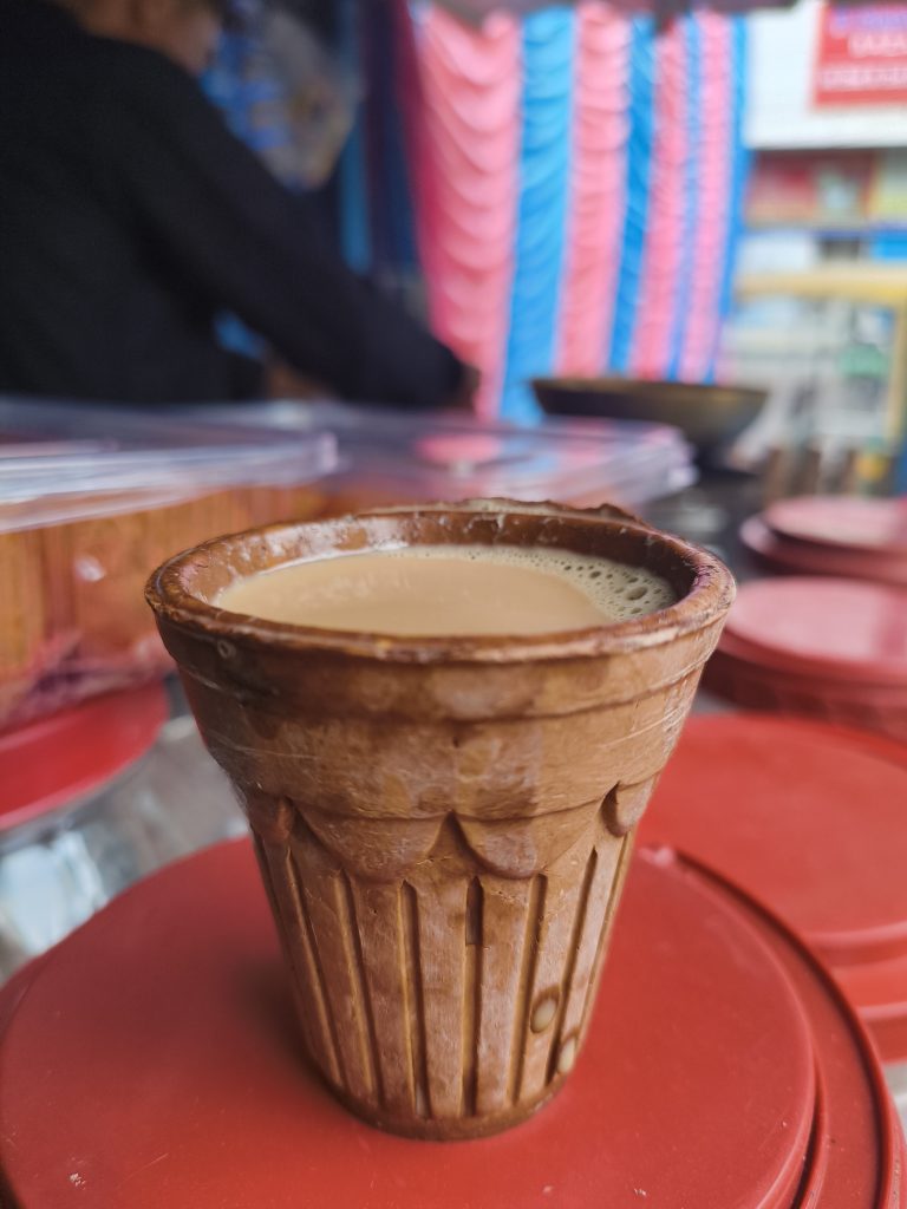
**What's the distance to the cup rim located at 445,651 from the camera position?
A. 7.1 cm
B. 15.2 cm
C. 22.2 cm
D. 10.4 cm**
B

**What's the z-distance of the terracotta kulhad cup located at 443,802 from the camera?
A. 16.0 cm
B. 25.8 cm**
A

**I'd like the distance from the camera to the spot at 412,729.
A. 15.6 cm
B. 61.2 cm
C. 30.9 cm
D. 7.9 cm**
A

**I want the one farther from the camera, the spot at 323,560 or the spot at 396,745.
A. the spot at 323,560
B. the spot at 396,745**
A

**Distance, the cup rim located at 445,651 to the terracotta kulhad cup located at 443,802?
A. 4.0 cm
B. 1.2 cm
C. 0.7 cm
D. 2.2 cm**
D

**Compute the norm of the vector from the spot at 378,967 to the spot at 396,745.
A. 2.6 cm
B. 3.8 cm**
B

**Give me the direct distance from the spot at 323,560 to the spot at 412,729.
A. 4.3 cm
B. 3.0 cm
C. 2.1 cm
D. 1.4 cm**
A

